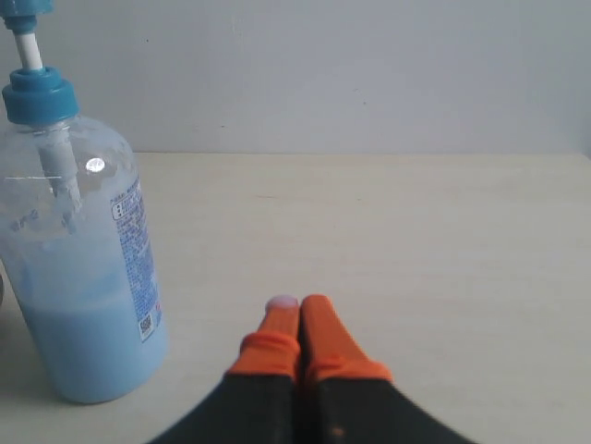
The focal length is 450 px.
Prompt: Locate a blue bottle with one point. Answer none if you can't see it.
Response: column 79, row 240

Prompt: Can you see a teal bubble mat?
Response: No

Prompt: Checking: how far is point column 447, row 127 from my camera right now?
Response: Approx. 68.3 centimetres

